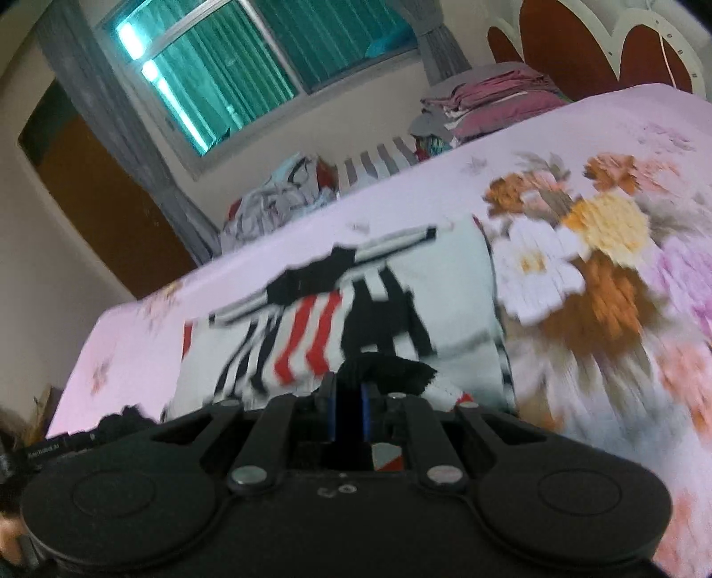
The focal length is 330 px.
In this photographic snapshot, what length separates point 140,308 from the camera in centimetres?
79.2

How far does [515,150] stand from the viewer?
1.540ft

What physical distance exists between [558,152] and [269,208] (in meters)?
1.28

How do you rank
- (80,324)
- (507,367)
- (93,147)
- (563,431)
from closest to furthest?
(563,431)
(507,367)
(93,147)
(80,324)

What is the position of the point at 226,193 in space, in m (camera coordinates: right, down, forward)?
(-0.799, -0.711, 1.942)

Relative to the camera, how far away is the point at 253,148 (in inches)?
69.75

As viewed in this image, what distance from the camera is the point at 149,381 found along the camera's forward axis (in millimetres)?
526

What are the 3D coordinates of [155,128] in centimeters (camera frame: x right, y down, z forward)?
(-124.4, -112.0, 161.8)

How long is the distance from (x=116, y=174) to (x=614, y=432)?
253.9 centimetres

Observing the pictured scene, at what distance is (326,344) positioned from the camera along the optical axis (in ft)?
1.16

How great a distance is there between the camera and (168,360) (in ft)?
1.78

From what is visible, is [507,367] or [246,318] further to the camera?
[246,318]

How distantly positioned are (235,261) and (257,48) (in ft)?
5.34

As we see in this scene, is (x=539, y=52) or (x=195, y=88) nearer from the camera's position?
(x=539, y=52)

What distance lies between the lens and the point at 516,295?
29.5 centimetres

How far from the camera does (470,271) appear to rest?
0.34 metres

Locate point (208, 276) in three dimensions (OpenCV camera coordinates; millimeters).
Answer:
(-327, -63, 710)

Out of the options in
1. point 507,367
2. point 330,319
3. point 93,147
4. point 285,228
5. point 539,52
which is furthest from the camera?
point 93,147

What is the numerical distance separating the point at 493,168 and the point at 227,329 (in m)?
0.50

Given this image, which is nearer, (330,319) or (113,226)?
(330,319)

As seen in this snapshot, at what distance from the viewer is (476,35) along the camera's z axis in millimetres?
1310

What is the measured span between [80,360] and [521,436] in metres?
1.12

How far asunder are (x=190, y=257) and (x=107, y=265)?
0.88 meters
